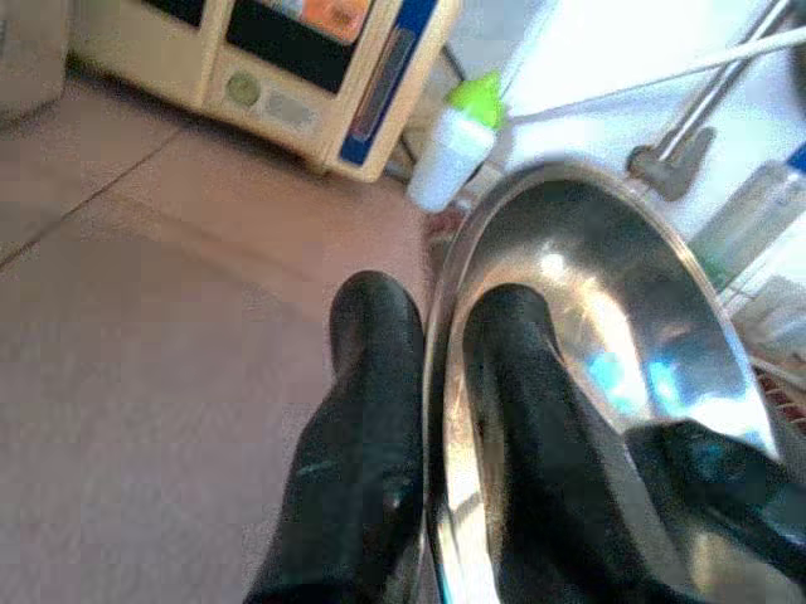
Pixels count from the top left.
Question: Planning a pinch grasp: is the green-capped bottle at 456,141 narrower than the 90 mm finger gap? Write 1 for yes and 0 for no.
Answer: 1

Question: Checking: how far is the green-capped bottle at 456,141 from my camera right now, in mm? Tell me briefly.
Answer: Somewhere near 389 mm.

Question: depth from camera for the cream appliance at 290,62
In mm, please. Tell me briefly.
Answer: I'd say 300 mm.

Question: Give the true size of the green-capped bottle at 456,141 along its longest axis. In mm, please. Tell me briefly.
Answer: Estimated 117 mm.

